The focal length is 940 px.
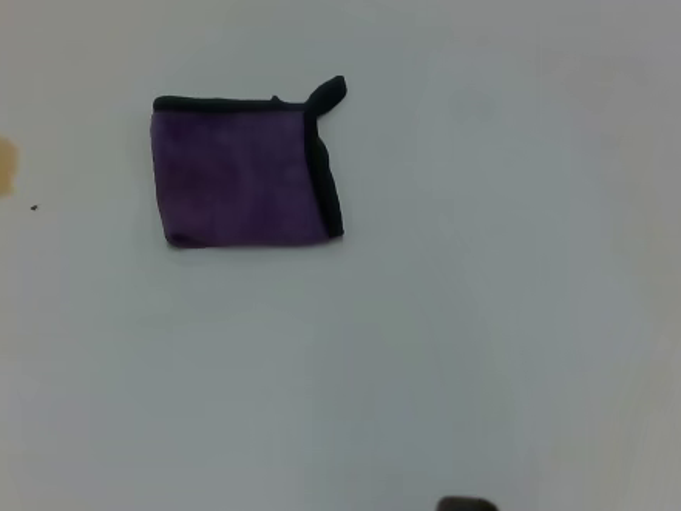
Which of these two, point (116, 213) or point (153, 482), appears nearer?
point (153, 482)

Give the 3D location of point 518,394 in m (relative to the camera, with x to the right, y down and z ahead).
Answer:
(0.100, 0.078, 0.530)

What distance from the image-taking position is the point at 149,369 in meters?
0.526

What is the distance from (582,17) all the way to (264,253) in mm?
313

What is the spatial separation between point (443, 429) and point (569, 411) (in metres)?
0.071

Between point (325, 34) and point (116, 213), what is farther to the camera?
point (325, 34)

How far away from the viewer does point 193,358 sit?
20.94 inches

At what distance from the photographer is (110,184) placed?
60.1 centimetres

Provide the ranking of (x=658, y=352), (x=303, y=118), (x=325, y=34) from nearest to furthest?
(x=658, y=352) → (x=303, y=118) → (x=325, y=34)

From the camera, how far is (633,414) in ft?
1.730

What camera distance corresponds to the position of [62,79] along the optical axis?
0.651 metres

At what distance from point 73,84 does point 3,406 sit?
246 millimetres

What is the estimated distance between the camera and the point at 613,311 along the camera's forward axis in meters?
0.566

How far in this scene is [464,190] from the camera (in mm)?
613

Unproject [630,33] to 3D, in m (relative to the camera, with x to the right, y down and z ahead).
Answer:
(0.209, -0.160, 0.705)

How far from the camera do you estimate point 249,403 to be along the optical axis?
1.696 feet

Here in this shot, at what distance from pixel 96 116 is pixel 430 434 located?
0.311m
